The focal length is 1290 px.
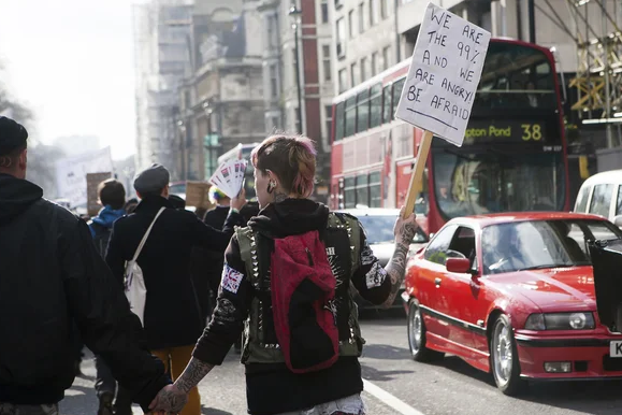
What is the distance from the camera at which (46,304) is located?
4.09 meters

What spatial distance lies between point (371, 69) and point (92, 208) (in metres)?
38.7

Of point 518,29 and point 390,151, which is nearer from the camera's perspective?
point 390,151

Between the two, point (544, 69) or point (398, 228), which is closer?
point (398, 228)

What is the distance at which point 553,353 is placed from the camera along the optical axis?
9.37 metres

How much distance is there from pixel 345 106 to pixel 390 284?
83.8 feet

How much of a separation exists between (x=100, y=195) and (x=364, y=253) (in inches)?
251

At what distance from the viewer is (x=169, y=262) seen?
24.1 ft

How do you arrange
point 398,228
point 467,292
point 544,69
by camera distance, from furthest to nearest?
point 544,69
point 467,292
point 398,228

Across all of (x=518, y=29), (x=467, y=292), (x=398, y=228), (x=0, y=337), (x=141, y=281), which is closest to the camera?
(x=0, y=337)

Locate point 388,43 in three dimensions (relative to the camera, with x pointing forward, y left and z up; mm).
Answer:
(54386, -3263, 6912)

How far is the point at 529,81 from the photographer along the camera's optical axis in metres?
22.0

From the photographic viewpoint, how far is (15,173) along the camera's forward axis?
13.9ft

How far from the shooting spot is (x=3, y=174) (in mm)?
4210

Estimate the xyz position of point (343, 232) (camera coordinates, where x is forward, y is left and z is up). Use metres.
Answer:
(4.51, -0.11, -0.09)

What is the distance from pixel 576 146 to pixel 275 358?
2535 centimetres

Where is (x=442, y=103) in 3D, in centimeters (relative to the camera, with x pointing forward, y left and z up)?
(568, -58, 46)

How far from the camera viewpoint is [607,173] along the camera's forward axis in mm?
15856

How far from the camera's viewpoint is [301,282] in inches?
169

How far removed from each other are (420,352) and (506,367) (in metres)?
2.56

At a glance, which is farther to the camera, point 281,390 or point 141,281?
point 141,281

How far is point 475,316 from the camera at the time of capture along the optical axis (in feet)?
34.8

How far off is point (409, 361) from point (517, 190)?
398 inches
